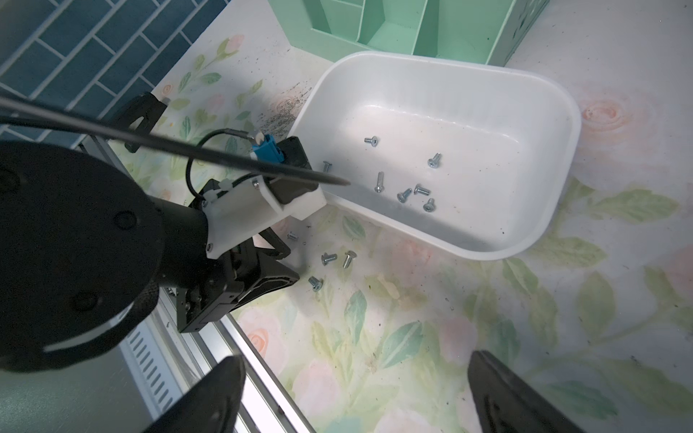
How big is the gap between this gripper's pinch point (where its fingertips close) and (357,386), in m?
0.170

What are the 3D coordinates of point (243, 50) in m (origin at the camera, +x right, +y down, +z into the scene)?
(-0.197, -0.303, 0.457)

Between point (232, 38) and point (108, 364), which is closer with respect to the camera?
point (108, 364)

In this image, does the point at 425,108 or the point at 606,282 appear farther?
the point at 425,108

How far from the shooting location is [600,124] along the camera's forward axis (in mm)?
243

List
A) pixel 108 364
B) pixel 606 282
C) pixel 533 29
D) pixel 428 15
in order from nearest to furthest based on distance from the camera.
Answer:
1. pixel 606 282
2. pixel 428 15
3. pixel 533 29
4. pixel 108 364

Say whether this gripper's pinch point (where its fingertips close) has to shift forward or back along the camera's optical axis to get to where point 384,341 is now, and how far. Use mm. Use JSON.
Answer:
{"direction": "forward", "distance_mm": 145}

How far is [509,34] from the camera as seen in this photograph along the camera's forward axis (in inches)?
9.77

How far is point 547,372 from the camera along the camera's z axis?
198 mm

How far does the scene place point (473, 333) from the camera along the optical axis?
0.221m

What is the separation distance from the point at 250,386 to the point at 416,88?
1.173ft

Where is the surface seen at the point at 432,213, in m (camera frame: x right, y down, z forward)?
(0.090, -0.010, 0.260)

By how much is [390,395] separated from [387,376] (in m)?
0.015

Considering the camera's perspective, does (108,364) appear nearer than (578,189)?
No

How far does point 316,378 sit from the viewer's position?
0.813 ft

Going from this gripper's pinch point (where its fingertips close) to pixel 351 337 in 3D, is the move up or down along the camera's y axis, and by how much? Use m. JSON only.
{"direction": "down", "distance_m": 0.058}

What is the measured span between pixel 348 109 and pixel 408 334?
26.6 cm

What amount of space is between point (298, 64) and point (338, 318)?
1.223ft

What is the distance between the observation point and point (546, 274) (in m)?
0.218

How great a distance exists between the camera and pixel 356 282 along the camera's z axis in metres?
0.265

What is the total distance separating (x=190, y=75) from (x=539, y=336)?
0.663m

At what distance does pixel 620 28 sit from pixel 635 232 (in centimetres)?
22.0

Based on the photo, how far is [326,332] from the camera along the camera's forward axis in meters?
0.258

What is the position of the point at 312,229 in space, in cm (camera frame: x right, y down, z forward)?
(-4.5, 0.7, 29.9)

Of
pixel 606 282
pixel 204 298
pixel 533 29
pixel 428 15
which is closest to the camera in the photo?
pixel 204 298

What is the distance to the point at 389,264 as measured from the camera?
26.1 centimetres

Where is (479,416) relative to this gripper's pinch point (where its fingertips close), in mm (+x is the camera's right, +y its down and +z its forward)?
(46, 13, -8)
